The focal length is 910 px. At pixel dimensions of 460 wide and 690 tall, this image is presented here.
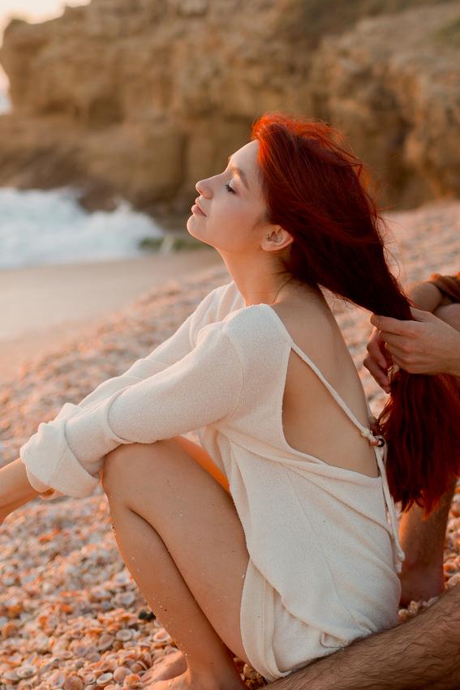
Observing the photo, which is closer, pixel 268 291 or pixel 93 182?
pixel 268 291

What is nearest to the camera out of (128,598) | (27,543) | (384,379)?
(384,379)

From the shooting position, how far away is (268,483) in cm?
243

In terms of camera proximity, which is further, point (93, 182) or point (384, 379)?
point (93, 182)

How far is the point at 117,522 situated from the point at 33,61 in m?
21.0

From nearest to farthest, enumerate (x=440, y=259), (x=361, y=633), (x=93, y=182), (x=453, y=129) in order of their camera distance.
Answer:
(x=361, y=633)
(x=440, y=259)
(x=453, y=129)
(x=93, y=182)

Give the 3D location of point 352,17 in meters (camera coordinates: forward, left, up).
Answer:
(16.18, -2.23, 5.97)

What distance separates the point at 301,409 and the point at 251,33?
15749 millimetres

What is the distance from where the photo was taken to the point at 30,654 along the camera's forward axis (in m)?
3.26

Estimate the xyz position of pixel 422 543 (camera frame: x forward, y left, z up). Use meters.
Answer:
(3.02, -0.63, -0.65)

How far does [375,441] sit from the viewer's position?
100 inches

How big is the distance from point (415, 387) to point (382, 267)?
0.40m

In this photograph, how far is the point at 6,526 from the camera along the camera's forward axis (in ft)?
14.4

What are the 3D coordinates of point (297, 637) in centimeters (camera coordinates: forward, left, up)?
(243, -18, -76)

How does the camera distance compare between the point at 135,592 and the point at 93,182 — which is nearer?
the point at 135,592

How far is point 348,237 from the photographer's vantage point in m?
2.45

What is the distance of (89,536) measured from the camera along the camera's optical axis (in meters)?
4.16

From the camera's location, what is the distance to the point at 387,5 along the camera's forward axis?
52.8 ft

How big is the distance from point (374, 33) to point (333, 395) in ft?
44.9

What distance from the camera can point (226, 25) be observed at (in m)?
18.1

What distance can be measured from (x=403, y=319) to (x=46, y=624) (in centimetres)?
181

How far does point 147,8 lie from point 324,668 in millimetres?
20442

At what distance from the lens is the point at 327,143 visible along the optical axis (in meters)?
2.55
